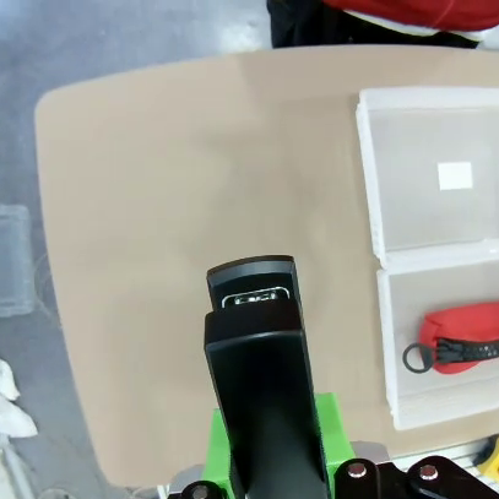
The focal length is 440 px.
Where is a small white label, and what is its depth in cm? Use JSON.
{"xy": [457, 175], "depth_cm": 57.8}
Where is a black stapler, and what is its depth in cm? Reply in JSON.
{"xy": [261, 405], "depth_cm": 12.2}
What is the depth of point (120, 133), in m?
0.499
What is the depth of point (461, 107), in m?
0.534
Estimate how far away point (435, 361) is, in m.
0.527
